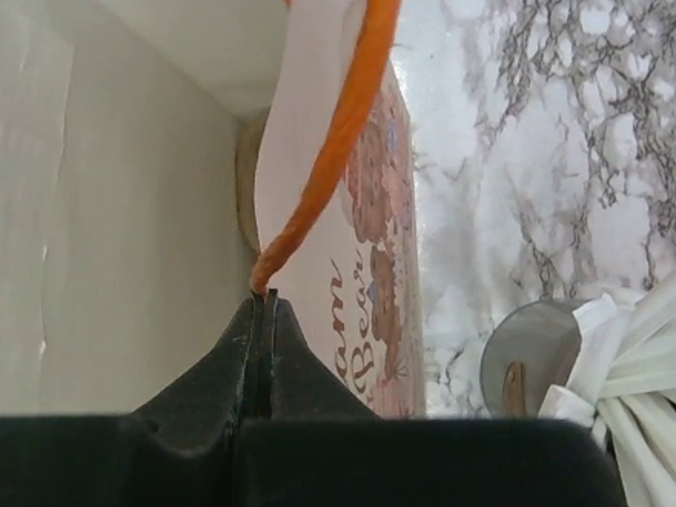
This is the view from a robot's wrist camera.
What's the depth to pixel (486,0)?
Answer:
44.4 cm
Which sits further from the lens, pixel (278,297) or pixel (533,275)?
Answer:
pixel (533,275)
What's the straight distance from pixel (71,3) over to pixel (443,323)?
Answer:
30.3 cm
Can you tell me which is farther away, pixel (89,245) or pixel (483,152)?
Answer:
pixel (483,152)
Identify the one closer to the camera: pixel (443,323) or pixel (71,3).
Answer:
pixel (71,3)
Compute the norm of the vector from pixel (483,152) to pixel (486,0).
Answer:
11.5 cm
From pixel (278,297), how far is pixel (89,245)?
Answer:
13.7 cm
